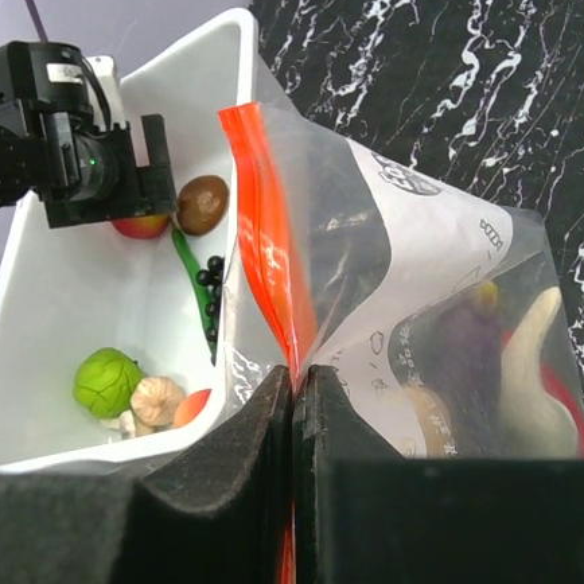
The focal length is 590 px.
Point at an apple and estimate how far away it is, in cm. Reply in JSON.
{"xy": [151, 230], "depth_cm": 68.9}
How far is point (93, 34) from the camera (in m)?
0.704
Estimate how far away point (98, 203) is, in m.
0.560
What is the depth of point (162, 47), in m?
0.776
